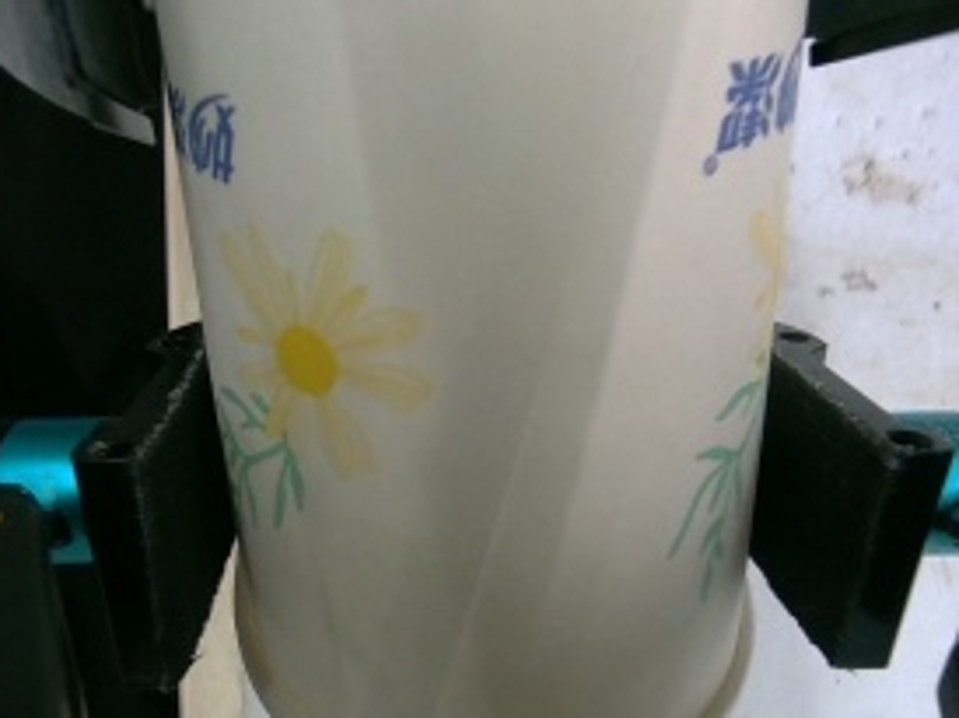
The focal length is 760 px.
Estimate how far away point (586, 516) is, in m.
0.07
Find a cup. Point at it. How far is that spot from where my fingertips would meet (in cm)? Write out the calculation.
Where the fingertips would meet: at (476, 453), depth ≈ 11.2 cm
Cup: at (484, 159), depth ≈ 6.2 cm
Ahead = object depth - fingertip depth = 6.2 - 11.2 = -5.0 cm
Right of the fingertips ≈ -0.3 cm
Down from the fingertips ≈ -2.7 cm
Distance = sqrt(ahead^2 + right^2 + down^2) = sqrt((-5.0)^2 + (-0.3)^2 + (-2.7)^2) = 5.7 cm
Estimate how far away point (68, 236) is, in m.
0.31
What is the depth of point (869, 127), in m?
0.21
